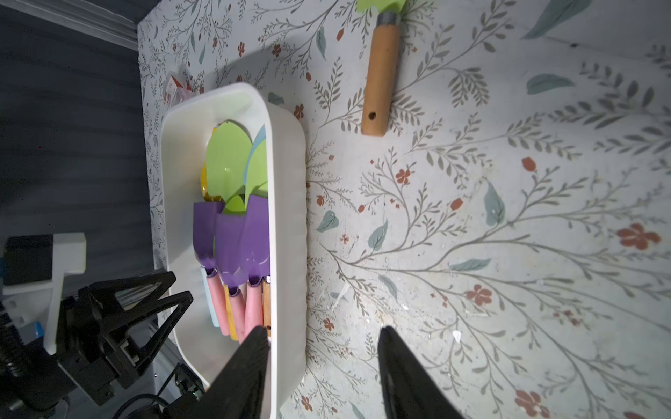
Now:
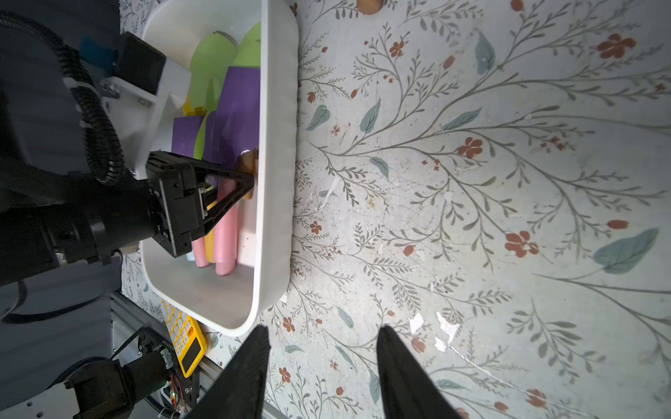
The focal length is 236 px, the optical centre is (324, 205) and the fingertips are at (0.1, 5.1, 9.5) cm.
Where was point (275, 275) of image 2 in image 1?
[291, 372]
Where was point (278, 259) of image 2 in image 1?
[293, 359]
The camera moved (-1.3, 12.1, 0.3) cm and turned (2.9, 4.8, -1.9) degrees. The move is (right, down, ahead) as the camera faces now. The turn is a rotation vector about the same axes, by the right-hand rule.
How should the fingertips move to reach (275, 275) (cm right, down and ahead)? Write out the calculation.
Same point in image 1: (291, 372)
Lens distortion: small
Without the rotation = (291, 372) rotated by (-2.9, -4.8, 1.9) degrees = (263, 392)
Disparity in y = 392 - 275 = 117 px
Pixels from centre = 392 - 205 = 187 px
Depth = (focal length × move down - pixels from centre × move ahead) / disparity = (236 × 12.1 - 187 × 0.3) / 117 = (2855.6 - 56.1) / 117 = 2799.5 / 117 = 23.9 cm
Right of the camera ≈ -5.0 cm
Down from the camera ≈ 6.6 cm
From the fingertips = (right, down, depth) - fingertips = (-5.0, 6.6, 23.9) - (0.1, 5.1, 9.5) = (-5.1, 1.5, 14.4) cm
Between the fingers? no
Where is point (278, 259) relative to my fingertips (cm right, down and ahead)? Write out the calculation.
Same point in image 1: (293, 359)
Lens distortion: small
Without the rotation = (293, 359) rotated by (-2.9, -4.8, 1.9) degrees = (266, 378)
Disparity in y = 378 - 259 = 119 px
Pixels from centre = 378 - 205 = 173 px
Depth = (focal length × move down - pixels from centre × move ahead) / disparity = (236 × 12.1 - 173 × 0.3) / 119 = (2855.6 - 51.9) / 119 = 2803.7 / 119 = 23.6 cm
Right of the camera ≈ -4.6 cm
Down from the camera ≈ 5.0 cm
From the fingertips = (right, down, depth) - fingertips = (-4.6, 5.0, 23.6) - (0.1, 5.1, 9.5) = (-4.7, -0.1, 14.1) cm
Between the fingers? no
